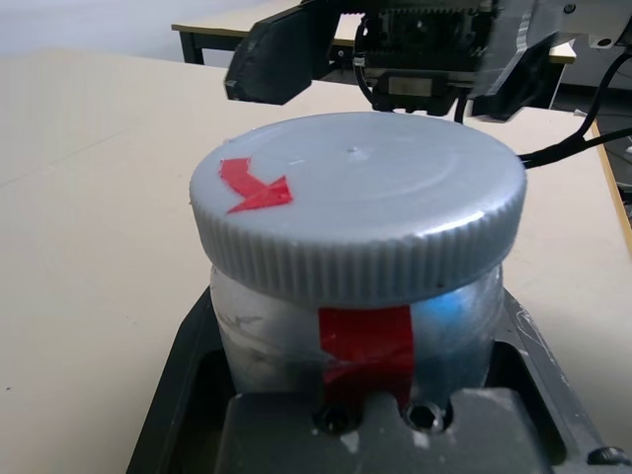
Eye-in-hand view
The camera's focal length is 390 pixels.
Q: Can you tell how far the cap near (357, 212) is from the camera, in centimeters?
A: 6.0 cm.
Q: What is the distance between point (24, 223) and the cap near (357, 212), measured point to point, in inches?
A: 14.1 in
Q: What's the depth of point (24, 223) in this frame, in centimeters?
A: Somewhere near 31.7 cm.
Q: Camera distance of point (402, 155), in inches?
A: About 3.0 in.
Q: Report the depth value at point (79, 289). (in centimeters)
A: Maybe 26.1 cm.
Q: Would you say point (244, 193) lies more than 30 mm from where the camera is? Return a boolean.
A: true
